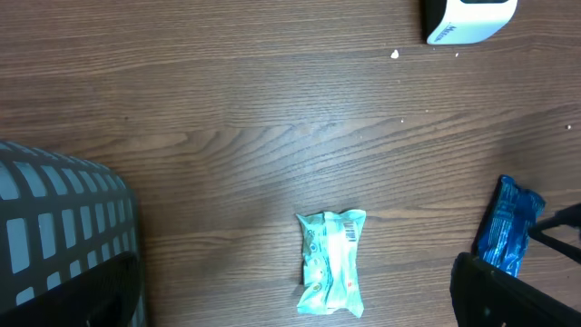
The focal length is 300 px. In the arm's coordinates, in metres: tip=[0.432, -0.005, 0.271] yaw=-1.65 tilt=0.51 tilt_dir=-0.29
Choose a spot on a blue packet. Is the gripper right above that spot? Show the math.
Blue packet: at (519, 204)
Going straight down, the gripper lands at: (265, 199)
Offset right in the image ≈ 0.336 m
Offset up in the image ≈ -0.006 m
Image right, in the arm's axes = (cos(yaw), sin(yaw)) = (cos(-1.65), sin(-1.65)) = (-0.079, -0.997)
Image up, in the arm's axes = (-sin(yaw), cos(yaw)) = (0.997, -0.079)
Move = offset right × image right + offset up × image up = 0.336 × (-0.079, -0.997) + (-0.006) × (0.997, -0.079) = (-0.033, -0.335) m
Target = tip + move = (0.432, -0.005) + (-0.033, -0.335) = (0.399, -0.340) m
Distance to move = √((-0.033)² + (-0.335)²) = 0.337 m
Lined up (within 0.02 m)? 0.337 ≥ 0.02, so no
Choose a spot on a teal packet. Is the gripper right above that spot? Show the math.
Teal packet: at (331, 230)
Going straight down, the gripper lands at: (265, 199)
Offset right in the image ≈ 0.079 m
Offset up in the image ≈ -0.035 m
Image right, in the arm's axes = (cos(yaw), sin(yaw)) = (cos(-1.65), sin(-1.65)) = (-0.079, -0.997)
Image up, in the arm's axes = (-sin(yaw), cos(yaw)) = (0.997, -0.079)
Move = offset right × image right + offset up × image up = 0.079 × (-0.079, -0.997) + (-0.035) × (0.997, -0.079) = (-0.041, -0.076) m
Target = tip + move = (0.432, -0.005) + (-0.041, -0.076) = (0.391, -0.081) m
Distance to move = √((-0.041)² + (-0.076)²) = 0.086 m
Lined up (within 0.02 m)? 0.086 ≥ 0.02, so no
